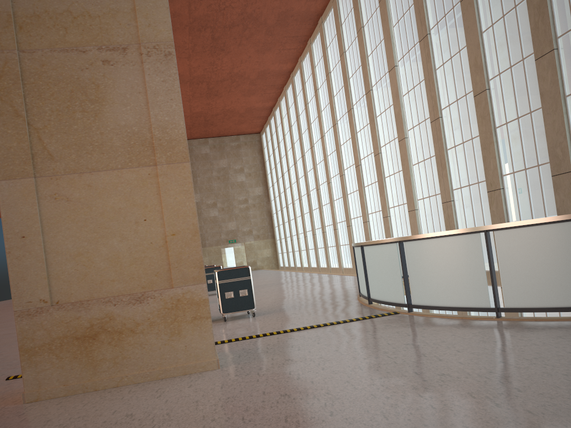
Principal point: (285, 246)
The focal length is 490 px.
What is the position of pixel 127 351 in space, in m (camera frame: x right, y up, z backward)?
(-2.58, -1.72, -8.04)

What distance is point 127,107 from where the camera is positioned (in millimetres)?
8208

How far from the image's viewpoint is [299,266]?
51.5m

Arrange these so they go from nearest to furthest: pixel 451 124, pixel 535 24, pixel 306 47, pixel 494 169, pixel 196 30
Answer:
pixel 535 24 → pixel 494 169 → pixel 451 124 → pixel 196 30 → pixel 306 47

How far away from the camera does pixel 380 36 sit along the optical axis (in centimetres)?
2523

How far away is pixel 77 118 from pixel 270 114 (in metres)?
49.1

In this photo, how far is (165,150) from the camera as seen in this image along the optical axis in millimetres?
8275

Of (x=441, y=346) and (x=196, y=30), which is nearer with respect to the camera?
(x=441, y=346)

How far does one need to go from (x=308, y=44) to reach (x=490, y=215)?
2483 centimetres

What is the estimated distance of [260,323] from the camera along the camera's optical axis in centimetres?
1311

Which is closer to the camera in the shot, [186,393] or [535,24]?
[186,393]

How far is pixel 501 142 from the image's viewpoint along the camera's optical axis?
669 inches

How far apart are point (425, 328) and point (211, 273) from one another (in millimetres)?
18541

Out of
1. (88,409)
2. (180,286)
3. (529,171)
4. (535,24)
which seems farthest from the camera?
(529,171)

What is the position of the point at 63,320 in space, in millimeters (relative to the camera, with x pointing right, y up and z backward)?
(-3540, -1180, -7880)

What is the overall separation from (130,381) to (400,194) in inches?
785

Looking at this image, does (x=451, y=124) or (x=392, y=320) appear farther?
(x=451, y=124)

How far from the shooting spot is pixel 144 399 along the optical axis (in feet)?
22.8

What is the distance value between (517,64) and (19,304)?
15.6 meters

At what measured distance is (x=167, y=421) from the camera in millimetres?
5823

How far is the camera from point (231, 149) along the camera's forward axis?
62691 mm

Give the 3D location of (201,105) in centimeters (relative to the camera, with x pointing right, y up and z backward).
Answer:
(-839, 1398, -4898)

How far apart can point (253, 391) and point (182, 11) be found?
96.8 feet
